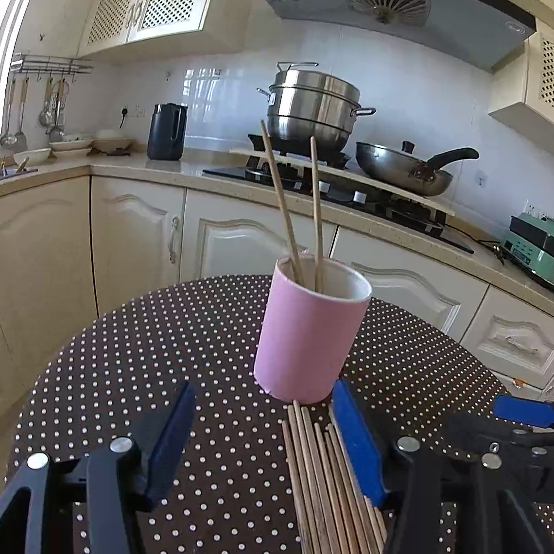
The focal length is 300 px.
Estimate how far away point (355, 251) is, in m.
0.669
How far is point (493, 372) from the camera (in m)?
0.668
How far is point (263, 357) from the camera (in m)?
0.260
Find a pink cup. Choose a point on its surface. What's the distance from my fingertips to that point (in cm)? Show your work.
Where the fingertips would meet: pixel (262, 387), depth ≈ 13.1 cm
Pink cup: pixel (309, 330), depth ≈ 21.8 cm
Ahead = object depth - fingertip depth = 21.8 - 13.1 = 8.7 cm
Right of the fingertips ≈ 3.5 cm
Down from the fingertips ≈ -2.0 cm
Total distance = sqrt(ahead^2 + right^2 + down^2) = sqrt(8.7^2 + 3.5^2 + (-2.0)^2) = 9.6 cm
